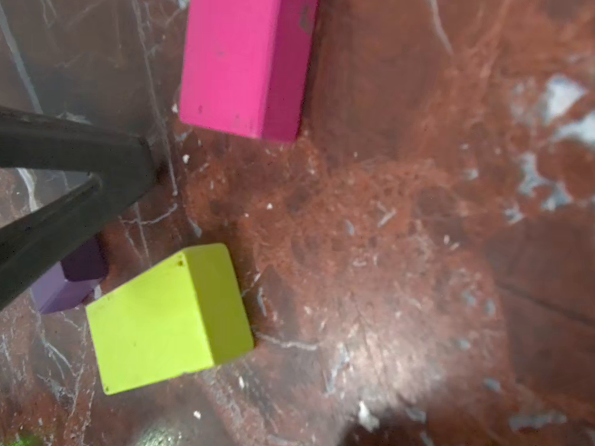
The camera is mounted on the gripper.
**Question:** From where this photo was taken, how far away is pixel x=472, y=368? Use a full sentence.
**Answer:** From where the picture was taken, pixel x=472, y=368 is about 0.075 m away.

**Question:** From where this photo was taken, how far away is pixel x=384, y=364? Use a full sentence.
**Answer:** From where the picture was taken, pixel x=384, y=364 is about 0.087 m away.

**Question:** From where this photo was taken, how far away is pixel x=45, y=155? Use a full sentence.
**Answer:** From where the picture was taken, pixel x=45, y=155 is about 0.113 m away.

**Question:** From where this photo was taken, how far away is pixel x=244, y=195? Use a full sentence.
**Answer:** From where the picture was taken, pixel x=244, y=195 is about 0.112 m away.

